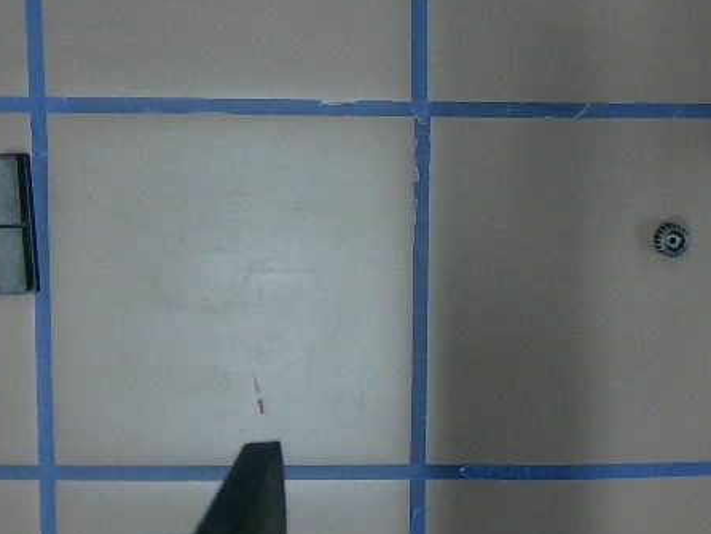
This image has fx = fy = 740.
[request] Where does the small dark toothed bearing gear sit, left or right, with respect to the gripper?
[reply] right
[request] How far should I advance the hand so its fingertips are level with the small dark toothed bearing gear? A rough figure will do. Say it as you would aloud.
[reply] thirty-two centimetres
